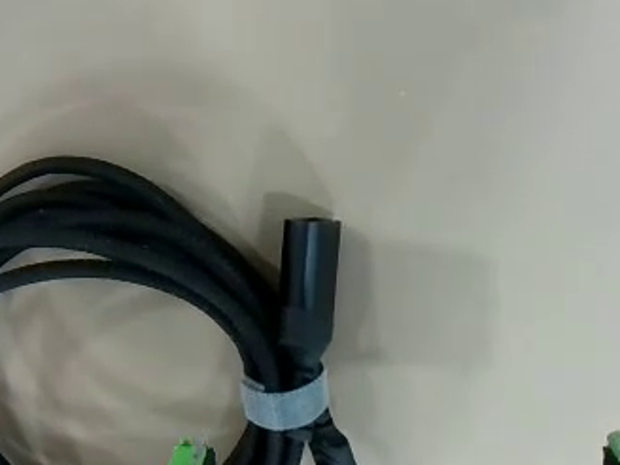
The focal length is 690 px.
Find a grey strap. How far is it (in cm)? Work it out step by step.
Position in the image: (293, 409)
Endpoints: (245, 407), (327, 395)
Apparent size = √((327 − 245)² + (407 − 395)²) = 83 px
Physical size ≈ 2.1 cm
Distance from the camera = focal length × physical size ÷ apparent size = 690 × 2.1 ÷ 83 = 17.5 cm
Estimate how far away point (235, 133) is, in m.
0.163
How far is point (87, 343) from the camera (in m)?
0.177
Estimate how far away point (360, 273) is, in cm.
17.9
